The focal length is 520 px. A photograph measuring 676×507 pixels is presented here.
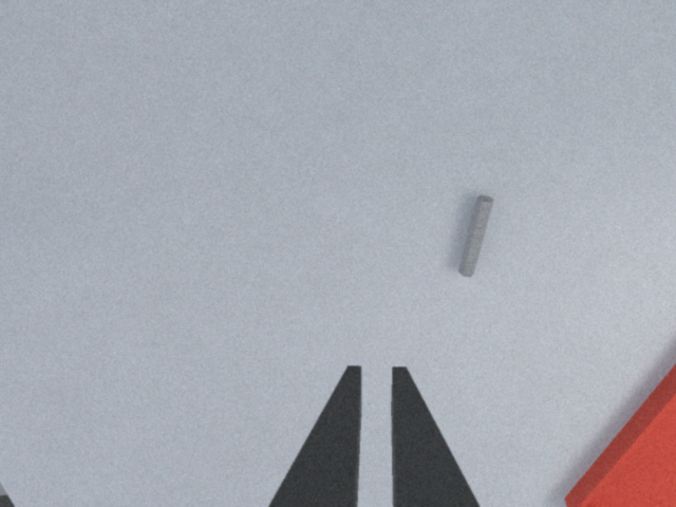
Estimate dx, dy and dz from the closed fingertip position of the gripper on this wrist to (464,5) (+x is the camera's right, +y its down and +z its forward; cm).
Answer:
(3.8, -13.8, 4.3)

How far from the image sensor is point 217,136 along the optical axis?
0.237m

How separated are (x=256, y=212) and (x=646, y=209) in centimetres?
18.3

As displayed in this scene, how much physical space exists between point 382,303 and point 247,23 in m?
0.145

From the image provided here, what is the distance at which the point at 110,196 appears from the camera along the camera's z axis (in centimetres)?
25.5

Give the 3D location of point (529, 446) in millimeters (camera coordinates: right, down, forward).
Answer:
(116, 117, 311)

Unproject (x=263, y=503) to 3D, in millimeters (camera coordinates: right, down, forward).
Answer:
(-50, 167, 353)

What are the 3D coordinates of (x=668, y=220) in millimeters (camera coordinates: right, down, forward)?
(154, -16, 237)

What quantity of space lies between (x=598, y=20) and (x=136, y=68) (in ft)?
0.621

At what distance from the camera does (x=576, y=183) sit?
23.3 cm

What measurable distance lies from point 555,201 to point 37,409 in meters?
0.318

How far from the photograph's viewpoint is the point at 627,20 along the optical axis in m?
0.200

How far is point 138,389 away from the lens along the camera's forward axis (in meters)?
0.312

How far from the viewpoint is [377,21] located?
209 millimetres

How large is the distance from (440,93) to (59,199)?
0.608ft

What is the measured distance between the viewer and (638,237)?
24.2cm

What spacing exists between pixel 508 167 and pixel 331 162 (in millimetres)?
80

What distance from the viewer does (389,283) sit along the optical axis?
0.265m

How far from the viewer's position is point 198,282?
27.4 centimetres
